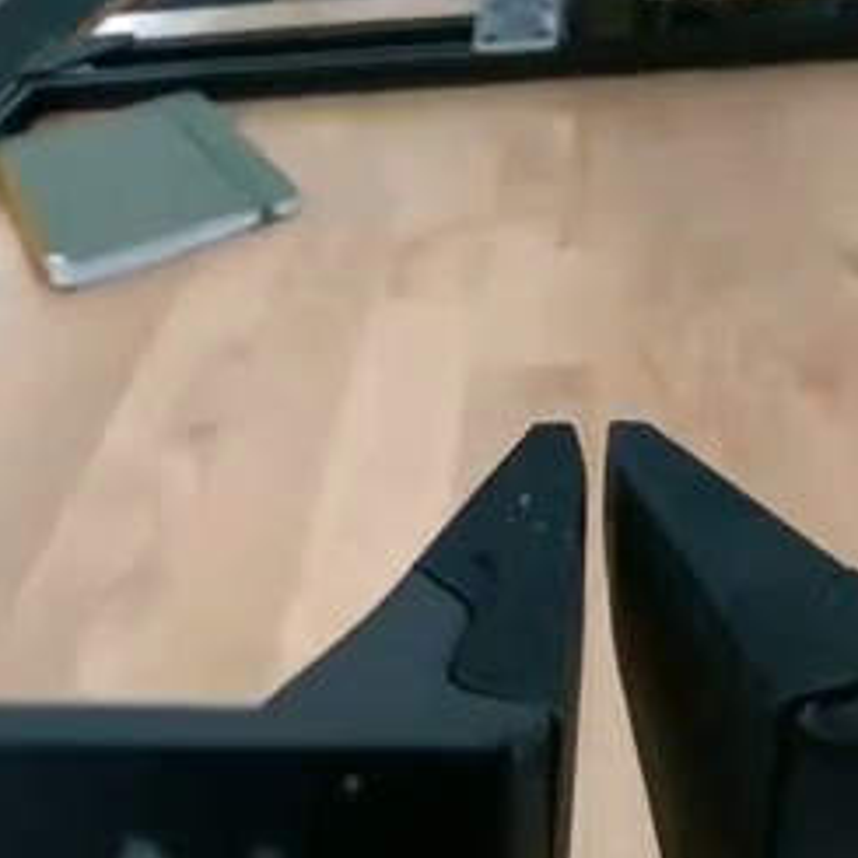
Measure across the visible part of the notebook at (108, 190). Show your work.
Actual size ≈ 13.1 cm
Endpoints: (15, 222), (250, 143)
Size in the image = √((250 − 15)² + (222 − 143)²) = 248 px
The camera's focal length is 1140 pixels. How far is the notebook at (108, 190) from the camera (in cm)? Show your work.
Depth = focal length × actual size / size in the image = 1140 × 13.1 / 248 = 60.2 cm
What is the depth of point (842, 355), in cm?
43.5
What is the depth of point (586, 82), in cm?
67.9
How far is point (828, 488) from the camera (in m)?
0.378
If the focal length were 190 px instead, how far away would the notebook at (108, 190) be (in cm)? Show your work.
Depth = focal length × actual size / size in the image = 190 × 13.1 / 248 = 10.0 cm
